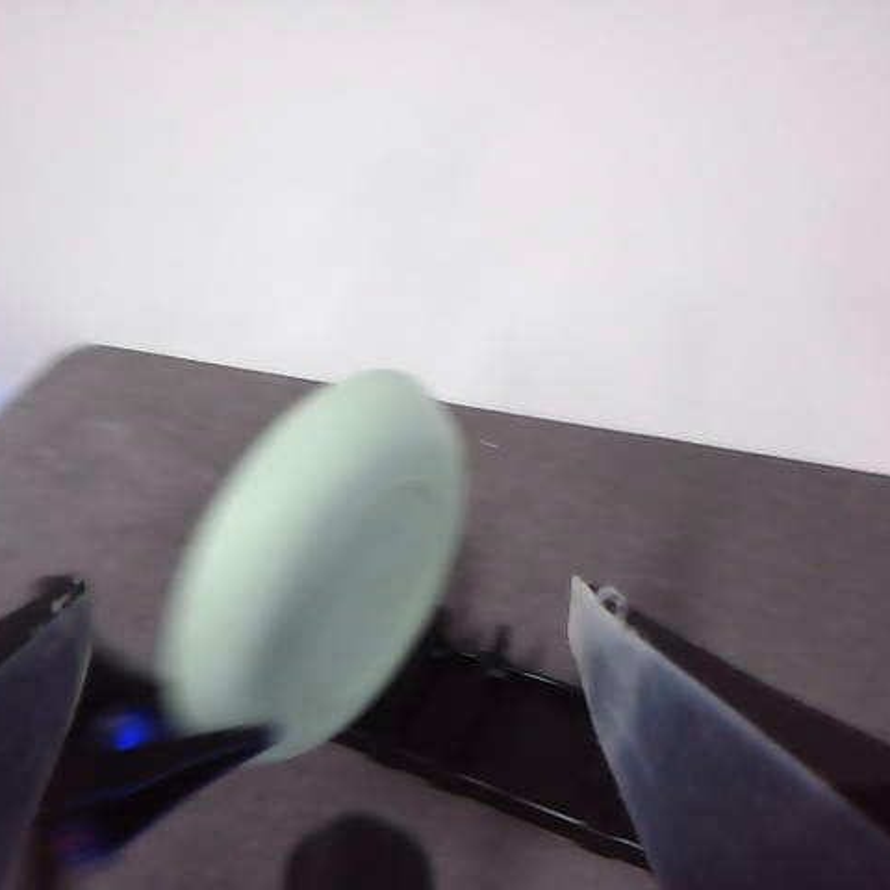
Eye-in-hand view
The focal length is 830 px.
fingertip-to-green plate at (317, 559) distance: 23 cm
